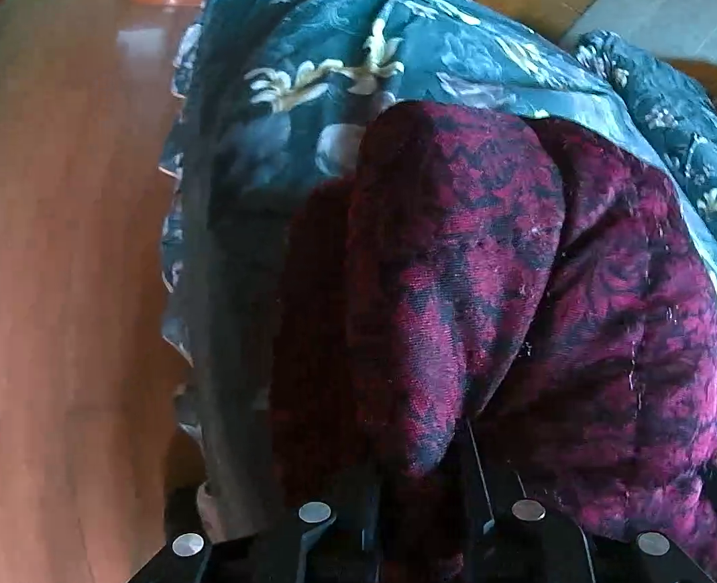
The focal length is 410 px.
Now determine: the point at (684,286) or the blue floral quilt seen at (340,60), which is farther from the camera?
a: the point at (684,286)
b: the blue floral quilt seen at (340,60)
Answer: b
Compute the depth of the point at (426,568) in camera coordinates.
a: 19.4cm
b: 13.6cm
c: 9.5cm
Answer: c
closer one? the point at (656,542) / the point at (230,414)
a: the point at (230,414)
b: the point at (656,542)
Answer: b
I need the depth offset of the point at (535,137) relative to the point at (275,540), please.
a: 17.8cm
b: 10.8cm
c: 29.3cm
d: 6.6cm
Answer: d
